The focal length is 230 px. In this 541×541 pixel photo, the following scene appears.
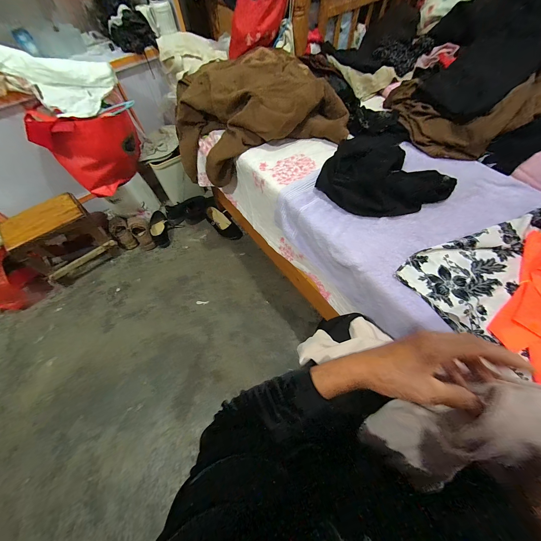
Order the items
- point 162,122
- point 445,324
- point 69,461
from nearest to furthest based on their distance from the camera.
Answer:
point 445,324 < point 69,461 < point 162,122

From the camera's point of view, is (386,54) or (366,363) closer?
(366,363)

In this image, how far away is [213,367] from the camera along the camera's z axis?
91.8 centimetres

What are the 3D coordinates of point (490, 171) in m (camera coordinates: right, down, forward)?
(0.651, -0.294, 0.691)

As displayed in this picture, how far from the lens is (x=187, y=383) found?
2.981 ft

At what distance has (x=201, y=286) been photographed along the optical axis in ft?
3.64

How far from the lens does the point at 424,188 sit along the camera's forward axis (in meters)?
0.60

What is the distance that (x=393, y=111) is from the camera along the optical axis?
80.7cm

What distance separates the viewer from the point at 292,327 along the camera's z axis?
3.257 feet

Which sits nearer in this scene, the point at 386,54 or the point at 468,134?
the point at 468,134

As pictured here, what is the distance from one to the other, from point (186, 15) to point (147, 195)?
89.6 cm

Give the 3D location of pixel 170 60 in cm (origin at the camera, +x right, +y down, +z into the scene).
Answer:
(-41.3, -87.0, 96.6)

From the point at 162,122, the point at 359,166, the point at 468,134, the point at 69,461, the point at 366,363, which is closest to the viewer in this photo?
the point at 366,363

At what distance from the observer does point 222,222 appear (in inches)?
49.92

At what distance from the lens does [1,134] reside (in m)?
0.89

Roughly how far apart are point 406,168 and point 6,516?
65.20 inches

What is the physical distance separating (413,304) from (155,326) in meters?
0.98

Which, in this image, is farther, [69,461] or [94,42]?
[94,42]

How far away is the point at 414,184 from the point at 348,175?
0.17 m

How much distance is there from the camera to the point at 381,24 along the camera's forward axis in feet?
3.63

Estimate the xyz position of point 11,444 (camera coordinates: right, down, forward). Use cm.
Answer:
(-91.6, 61.7, 82.7)

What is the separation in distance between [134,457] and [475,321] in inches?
43.24

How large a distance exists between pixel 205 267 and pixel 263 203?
512 millimetres
